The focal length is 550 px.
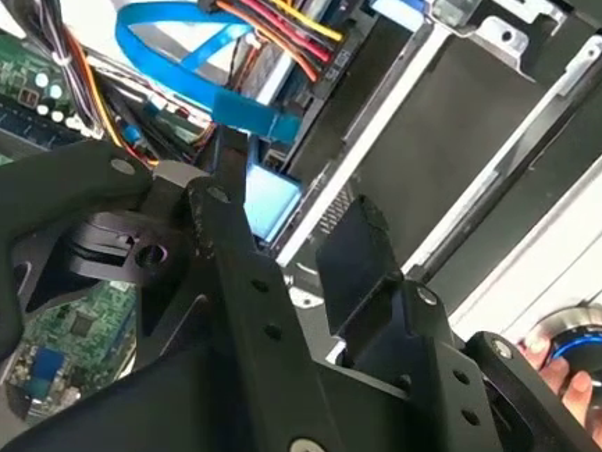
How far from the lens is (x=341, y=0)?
0.185 m

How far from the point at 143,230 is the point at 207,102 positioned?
0.064 m

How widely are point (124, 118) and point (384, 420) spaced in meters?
0.240

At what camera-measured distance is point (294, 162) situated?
205mm

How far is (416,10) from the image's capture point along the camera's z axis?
17.0cm

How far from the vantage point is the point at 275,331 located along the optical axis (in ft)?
0.269

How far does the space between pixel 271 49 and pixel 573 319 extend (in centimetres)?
35.6

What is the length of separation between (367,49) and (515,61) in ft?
0.161

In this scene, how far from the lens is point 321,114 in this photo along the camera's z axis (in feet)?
0.648

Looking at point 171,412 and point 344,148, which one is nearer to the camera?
point 171,412

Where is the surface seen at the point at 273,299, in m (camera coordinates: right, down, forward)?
(-0.005, 0.012, 0.088)

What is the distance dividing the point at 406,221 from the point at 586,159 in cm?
9.4

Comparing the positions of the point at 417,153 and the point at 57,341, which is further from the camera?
the point at 57,341

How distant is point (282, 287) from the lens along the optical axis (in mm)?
92

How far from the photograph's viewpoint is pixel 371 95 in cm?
19.5

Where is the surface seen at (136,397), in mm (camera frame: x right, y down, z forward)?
(-20, 21, 67)

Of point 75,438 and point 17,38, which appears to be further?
point 17,38

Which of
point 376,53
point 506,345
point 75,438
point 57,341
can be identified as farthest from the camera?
point 57,341

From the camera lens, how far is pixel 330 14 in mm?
187

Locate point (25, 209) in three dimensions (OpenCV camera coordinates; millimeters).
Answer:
(-42, -3, 81)

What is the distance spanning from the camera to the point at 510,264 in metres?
0.434

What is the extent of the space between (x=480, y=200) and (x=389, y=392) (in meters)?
0.124

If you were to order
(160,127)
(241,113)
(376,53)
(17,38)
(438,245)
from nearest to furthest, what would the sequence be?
(241,113), (376,53), (438,245), (160,127), (17,38)
